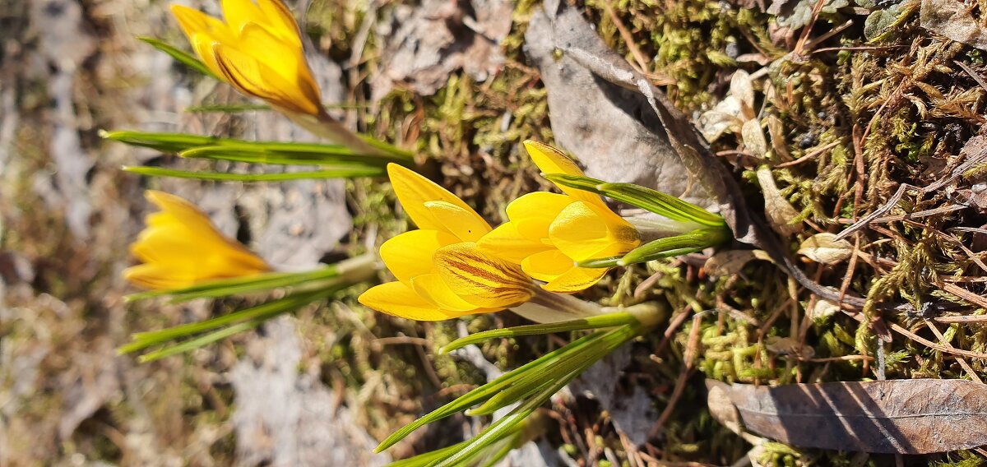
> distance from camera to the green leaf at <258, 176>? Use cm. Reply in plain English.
18.2 cm from the camera.
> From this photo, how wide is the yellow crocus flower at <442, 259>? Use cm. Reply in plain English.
I'd say 3.0 cm.
